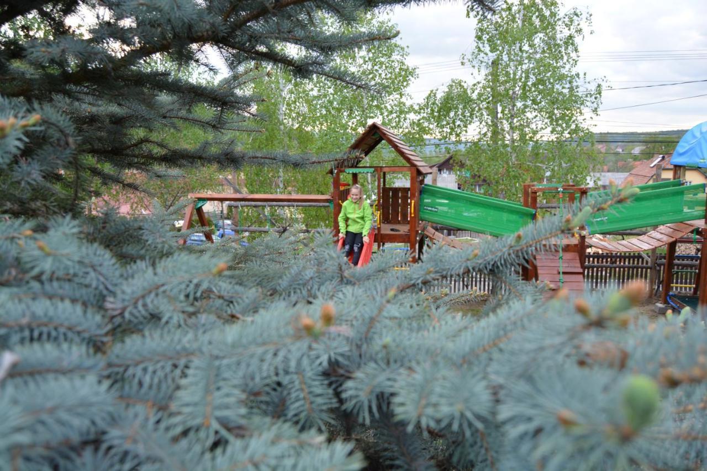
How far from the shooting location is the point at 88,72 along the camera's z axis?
5.09 ft

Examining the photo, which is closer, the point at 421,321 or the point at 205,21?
the point at 421,321

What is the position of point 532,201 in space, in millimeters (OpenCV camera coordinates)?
(2757, -527, 7293)

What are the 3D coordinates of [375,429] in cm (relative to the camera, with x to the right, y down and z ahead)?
(5, 42, 101)

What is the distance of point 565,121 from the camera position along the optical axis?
13586 mm

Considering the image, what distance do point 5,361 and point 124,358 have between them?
7.2 inches

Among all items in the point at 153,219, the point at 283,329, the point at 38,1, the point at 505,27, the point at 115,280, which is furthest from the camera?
the point at 505,27

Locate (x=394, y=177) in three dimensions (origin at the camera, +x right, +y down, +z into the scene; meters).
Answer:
(1.31, -1.88, 15.36)

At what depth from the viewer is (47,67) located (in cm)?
177

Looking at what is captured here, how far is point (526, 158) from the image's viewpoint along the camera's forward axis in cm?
1395

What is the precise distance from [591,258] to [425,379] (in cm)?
1104

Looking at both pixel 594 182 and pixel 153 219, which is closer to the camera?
pixel 153 219

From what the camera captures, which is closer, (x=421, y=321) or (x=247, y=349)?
(x=247, y=349)

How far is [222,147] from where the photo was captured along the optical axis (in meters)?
2.44

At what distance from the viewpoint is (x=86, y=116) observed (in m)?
2.04

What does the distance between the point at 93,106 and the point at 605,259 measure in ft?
34.6

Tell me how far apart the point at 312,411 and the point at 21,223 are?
70 centimetres

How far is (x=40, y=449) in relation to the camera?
51cm

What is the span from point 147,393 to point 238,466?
19 cm

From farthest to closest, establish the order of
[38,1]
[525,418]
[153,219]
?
[38,1] → [153,219] → [525,418]

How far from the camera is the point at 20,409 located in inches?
19.3

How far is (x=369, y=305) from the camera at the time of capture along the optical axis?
34.0 inches

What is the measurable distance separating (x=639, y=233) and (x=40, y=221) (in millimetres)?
11592
